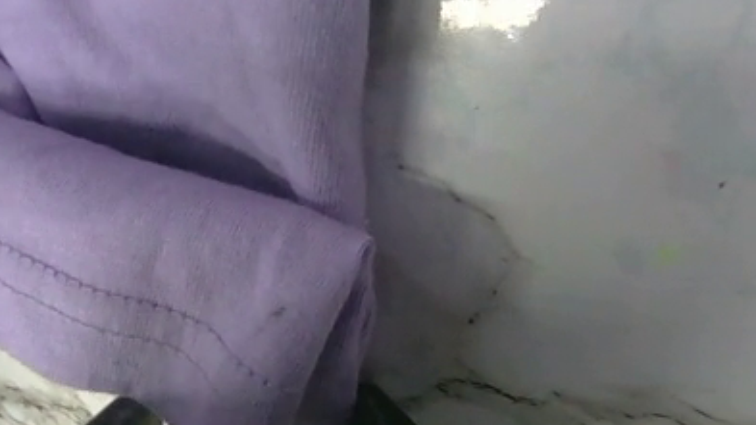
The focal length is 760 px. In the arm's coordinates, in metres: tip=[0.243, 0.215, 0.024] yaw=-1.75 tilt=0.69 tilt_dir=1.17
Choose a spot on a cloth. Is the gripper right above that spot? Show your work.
Cloth: at (35, 79)
Where the gripper would land: (298, 359)
Offset right in the image ≈ -0.045 m
Offset up in the image ≈ 0.056 m
Image right, in the arm's axes = (cos(yaw), sin(yaw)) = (cos(-1.75), sin(-1.75)) = (-0.178, -0.984)
Image up, in the arm's axes = (-sin(yaw), cos(yaw)) = (0.984, -0.178)
Move = offset right * image right + offset up * image up = -0.045 * (-0.178, -0.984) + 0.056 * (0.984, -0.178) = (0.063, 0.034) m
Goal = tip + move = (0.243, 0.215) + (0.063, 0.034) = (0.306, 0.249) m
Length of the move = sqrt(0.063^2 + 0.034^2) = 0.072 m
Lined up (within 0.02 m)? 0.072 >= 0.02, so no
